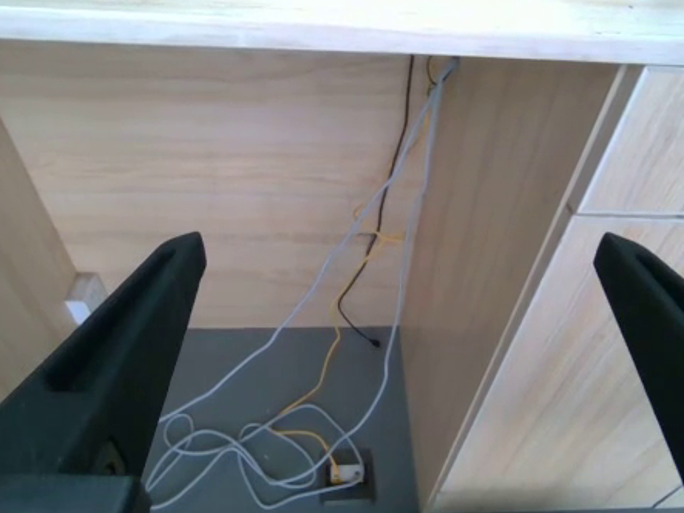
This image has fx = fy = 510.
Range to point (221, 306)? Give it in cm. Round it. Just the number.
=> 125
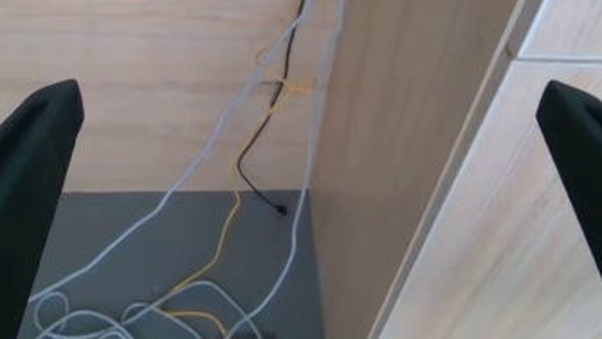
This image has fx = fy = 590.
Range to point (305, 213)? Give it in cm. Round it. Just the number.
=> 127
